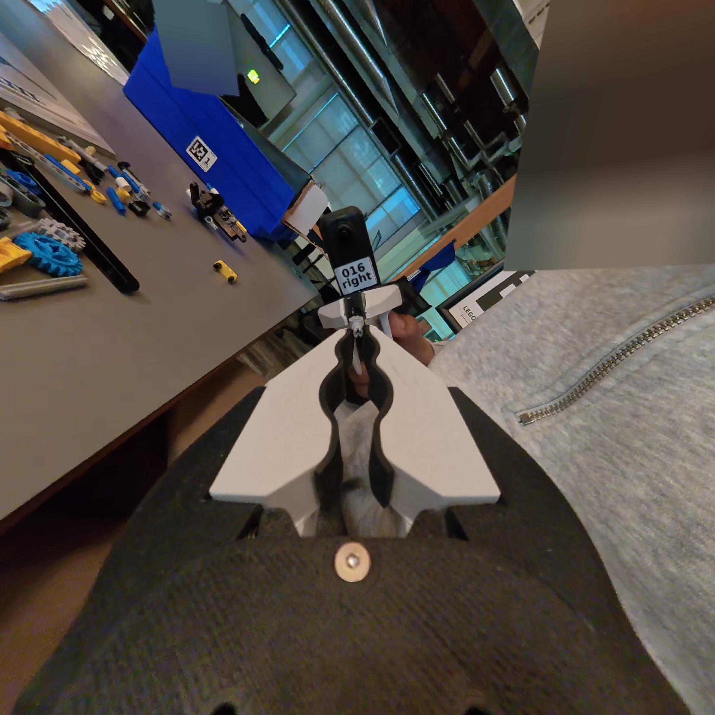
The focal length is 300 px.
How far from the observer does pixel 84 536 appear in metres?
0.128

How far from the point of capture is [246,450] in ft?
0.242

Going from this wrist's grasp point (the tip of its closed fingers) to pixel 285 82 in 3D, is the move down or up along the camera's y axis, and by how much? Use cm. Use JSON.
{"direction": "up", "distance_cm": 450.7}

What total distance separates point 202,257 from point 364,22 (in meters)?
5.507

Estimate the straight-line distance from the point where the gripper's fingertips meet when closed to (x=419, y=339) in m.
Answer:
0.136

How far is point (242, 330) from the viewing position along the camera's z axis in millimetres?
248

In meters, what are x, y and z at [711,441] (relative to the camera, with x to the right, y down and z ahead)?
(0.134, 0.032, 0.114)

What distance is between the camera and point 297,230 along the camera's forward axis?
55.8cm

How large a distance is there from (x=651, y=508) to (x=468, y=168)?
4812mm

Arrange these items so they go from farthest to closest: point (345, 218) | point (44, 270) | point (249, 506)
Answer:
point (345, 218) > point (44, 270) > point (249, 506)

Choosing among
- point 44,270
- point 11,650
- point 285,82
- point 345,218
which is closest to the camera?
point 11,650

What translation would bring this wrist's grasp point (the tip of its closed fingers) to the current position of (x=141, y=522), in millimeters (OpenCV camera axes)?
(-43, 47, -94)

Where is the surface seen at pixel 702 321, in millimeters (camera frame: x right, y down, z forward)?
(156, -16, 135)

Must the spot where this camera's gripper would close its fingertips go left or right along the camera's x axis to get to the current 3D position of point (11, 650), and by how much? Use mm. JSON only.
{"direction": "left", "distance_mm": 109}

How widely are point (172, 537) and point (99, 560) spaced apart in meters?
0.114

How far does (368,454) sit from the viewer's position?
222 mm

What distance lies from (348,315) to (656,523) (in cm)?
16.0

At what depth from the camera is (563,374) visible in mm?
184

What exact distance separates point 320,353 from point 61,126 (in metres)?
0.278

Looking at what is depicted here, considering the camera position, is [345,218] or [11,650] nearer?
[11,650]

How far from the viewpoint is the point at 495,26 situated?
6.891 ft

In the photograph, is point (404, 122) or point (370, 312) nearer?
point (370, 312)

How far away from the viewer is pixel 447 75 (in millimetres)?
3644

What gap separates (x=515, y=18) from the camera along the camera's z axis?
76.50 inches

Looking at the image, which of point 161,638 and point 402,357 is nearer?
point 161,638

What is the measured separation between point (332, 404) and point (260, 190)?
1.628 feet

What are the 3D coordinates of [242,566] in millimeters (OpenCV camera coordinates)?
(-19, 34, 49)
